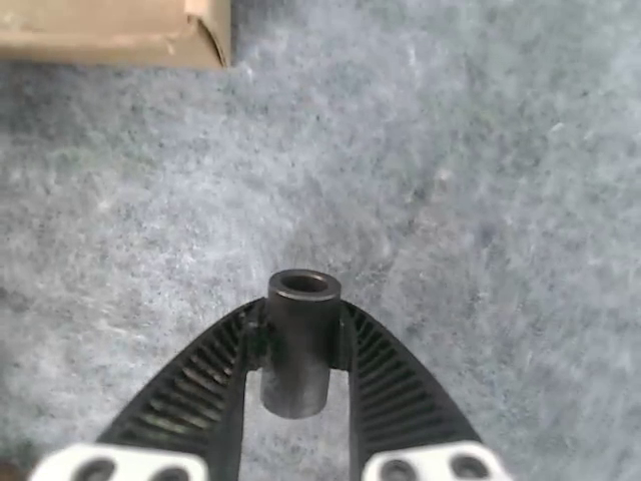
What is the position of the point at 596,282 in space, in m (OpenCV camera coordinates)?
(0.087, 0.014, 0.142)

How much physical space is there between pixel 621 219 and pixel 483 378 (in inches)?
2.54

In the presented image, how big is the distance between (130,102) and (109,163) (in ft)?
0.063

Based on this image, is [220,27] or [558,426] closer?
[220,27]

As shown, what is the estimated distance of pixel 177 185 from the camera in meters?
0.138

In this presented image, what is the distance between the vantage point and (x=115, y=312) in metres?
0.144

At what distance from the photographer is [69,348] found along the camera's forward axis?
0.146 metres

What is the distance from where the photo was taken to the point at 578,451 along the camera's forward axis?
0.150 meters

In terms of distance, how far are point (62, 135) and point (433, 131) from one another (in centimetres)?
11.1

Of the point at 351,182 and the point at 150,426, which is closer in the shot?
the point at 150,426

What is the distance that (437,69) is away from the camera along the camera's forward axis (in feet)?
0.435

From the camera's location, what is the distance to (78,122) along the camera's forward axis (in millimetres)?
136

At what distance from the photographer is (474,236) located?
0.140 metres

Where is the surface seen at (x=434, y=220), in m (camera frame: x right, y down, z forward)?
(0.036, -0.005, 0.139)

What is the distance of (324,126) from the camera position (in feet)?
0.444

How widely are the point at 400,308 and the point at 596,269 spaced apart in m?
0.062

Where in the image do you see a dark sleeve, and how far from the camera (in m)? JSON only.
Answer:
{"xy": [301, 346], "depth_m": 0.114}
